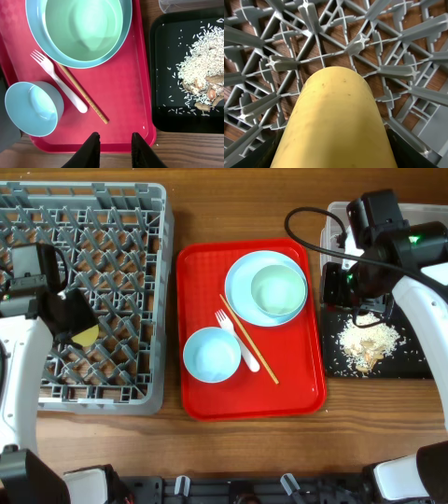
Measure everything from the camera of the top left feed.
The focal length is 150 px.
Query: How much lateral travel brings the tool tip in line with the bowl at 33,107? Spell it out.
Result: one hundred ninety-three millimetres to the left
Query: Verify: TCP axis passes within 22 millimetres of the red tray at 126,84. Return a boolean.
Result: false
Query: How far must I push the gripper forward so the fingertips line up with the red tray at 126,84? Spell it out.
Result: one hundred eighty-nine millimetres
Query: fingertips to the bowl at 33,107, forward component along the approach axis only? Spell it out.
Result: two hundred twenty-two millimetres
